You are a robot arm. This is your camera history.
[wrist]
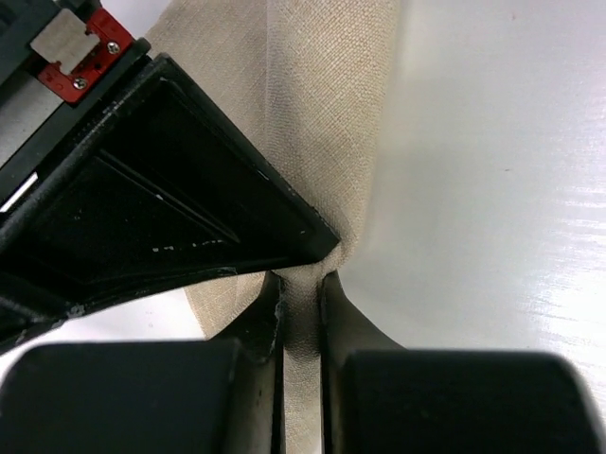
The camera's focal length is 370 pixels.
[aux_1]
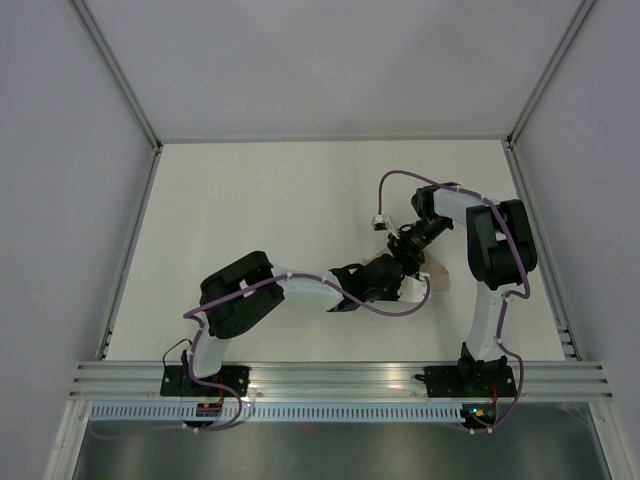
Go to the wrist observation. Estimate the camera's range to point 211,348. ~4.0 centimeters
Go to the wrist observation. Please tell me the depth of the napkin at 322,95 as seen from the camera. ~12.8 centimeters
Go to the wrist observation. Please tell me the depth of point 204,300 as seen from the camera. ~18.4 centimeters
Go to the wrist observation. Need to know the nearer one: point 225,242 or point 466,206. Point 225,242
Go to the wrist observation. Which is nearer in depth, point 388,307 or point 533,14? Point 533,14
